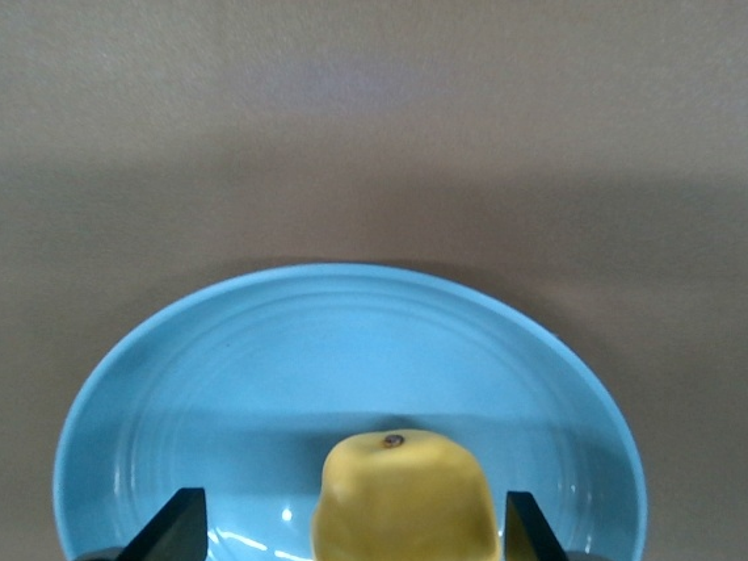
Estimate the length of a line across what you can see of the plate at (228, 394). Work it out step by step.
Physical size ~ 17.8 cm
Opposite edges: (53, 490), (610, 397)
Size in pixels = sqrt((610 - 53)**2 + (490 - 397)**2) = 565 px
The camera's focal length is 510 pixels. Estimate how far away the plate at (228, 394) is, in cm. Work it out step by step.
Depth = focal length * physical size / size in pixels = 510 * 17.8 / 565 = 16.1 cm
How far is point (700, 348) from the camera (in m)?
0.167
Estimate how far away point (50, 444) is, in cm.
18.9
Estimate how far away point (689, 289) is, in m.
0.161
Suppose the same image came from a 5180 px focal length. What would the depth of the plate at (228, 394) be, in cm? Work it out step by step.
Depth = focal length * physical size / size in pixels = 5180 * 17.8 / 565 = 163.2 cm
